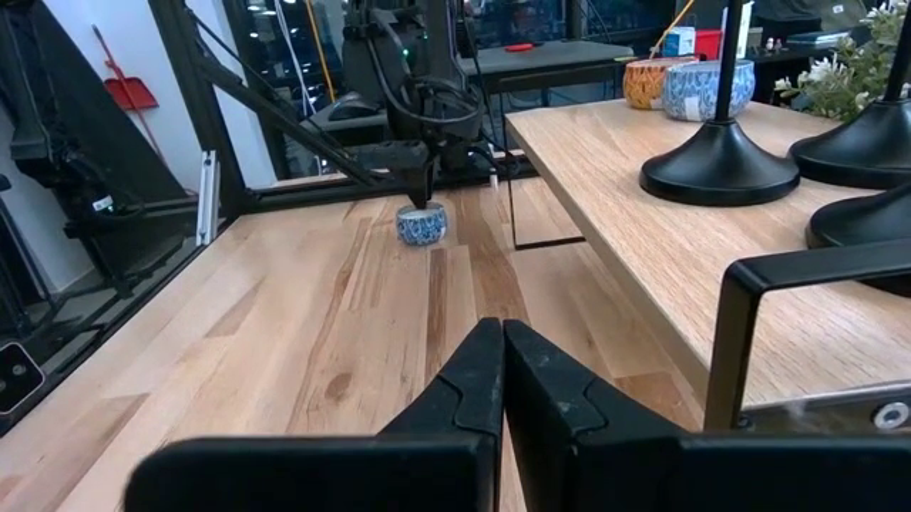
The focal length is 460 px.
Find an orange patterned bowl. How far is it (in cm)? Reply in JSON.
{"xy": [644, 77], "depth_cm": 38.5}
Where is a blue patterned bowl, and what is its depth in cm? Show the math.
Location: (419, 222)
Opposite edges: (397, 228), (446, 221)
Span in pixels = sqrt((446 - 397)**2 + (228 - 221)**2) = 49 px
True span ~ 5.9 cm
Distance = focal length * true span / span in pixels = 460 * 5.9 / 49 = 55.4 cm
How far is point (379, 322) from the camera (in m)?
0.419
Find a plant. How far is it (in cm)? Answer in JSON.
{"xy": [843, 84], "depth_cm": 28.9}
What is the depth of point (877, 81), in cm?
27.5
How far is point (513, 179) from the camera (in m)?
0.743
